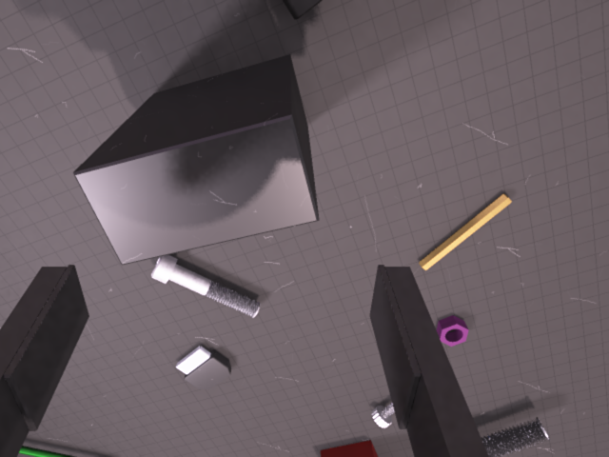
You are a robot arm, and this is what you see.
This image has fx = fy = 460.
depth gap the plug at (205, 367) vs the box at (206, 165) = 0.167 m.
direct distance the box at (206, 165)–the plug at (205, 367) = 0.203 m.
the bolt at (203, 286) z-depth = 0.263 m.
depth at point (147, 298) = 0.282 m.
the nut at (454, 335) distance from viewpoint = 0.298 m.
point (329, 145) distance from lens = 0.236 m.
camera depth of point (23, 38) = 0.205 m.
